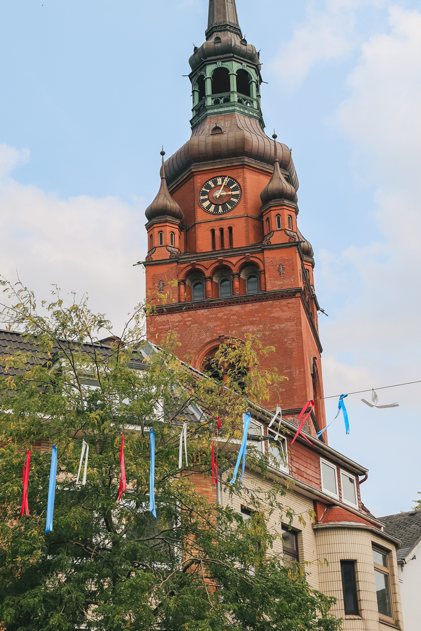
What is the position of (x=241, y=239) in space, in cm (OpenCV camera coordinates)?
(186, -457, 6601)

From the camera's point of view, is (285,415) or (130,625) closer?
(130,625)

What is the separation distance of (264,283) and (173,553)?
44.3 meters

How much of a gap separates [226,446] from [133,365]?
388 centimetres

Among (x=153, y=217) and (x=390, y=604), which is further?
(x=153, y=217)

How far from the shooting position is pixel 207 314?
63.2m

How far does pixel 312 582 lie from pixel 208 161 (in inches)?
1690

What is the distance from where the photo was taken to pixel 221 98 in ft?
245

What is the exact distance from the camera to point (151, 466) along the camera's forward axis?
18141 mm

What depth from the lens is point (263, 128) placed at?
73.8 meters

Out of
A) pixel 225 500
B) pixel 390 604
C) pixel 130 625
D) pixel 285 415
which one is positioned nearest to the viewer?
pixel 130 625

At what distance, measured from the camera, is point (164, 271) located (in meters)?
65.1

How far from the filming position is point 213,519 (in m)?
21.2

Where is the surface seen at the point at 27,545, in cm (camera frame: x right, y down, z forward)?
(-280, 351, 1711)

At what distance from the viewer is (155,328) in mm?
64934

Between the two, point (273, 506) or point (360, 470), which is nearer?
point (273, 506)

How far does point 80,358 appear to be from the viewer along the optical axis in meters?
20.0

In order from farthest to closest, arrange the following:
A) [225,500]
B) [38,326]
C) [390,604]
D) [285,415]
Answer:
[285,415], [390,604], [225,500], [38,326]

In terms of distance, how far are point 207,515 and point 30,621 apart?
151 inches

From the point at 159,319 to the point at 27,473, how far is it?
1895 inches

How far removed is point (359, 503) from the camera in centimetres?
3735

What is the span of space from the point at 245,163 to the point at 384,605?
41.1 metres

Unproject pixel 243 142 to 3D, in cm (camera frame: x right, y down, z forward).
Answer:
(214, -1106, 6986)
